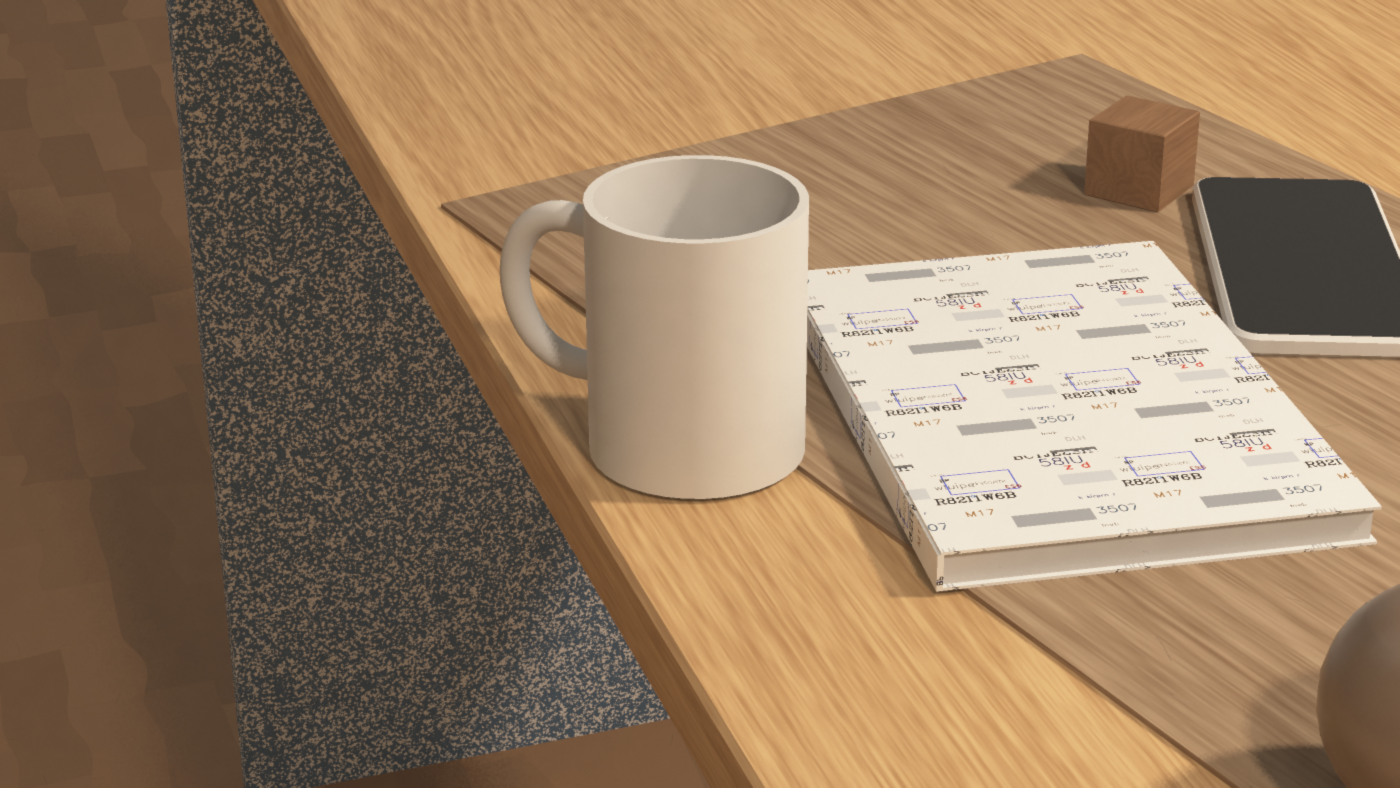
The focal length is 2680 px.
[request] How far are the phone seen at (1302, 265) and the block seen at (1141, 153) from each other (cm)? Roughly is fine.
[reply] 9
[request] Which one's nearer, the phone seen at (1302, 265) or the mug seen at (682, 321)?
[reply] mug
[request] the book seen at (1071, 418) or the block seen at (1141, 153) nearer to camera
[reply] book
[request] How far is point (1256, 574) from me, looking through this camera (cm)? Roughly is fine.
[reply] 81
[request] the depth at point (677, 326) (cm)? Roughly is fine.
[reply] 82
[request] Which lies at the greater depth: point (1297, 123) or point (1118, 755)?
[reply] point (1297, 123)
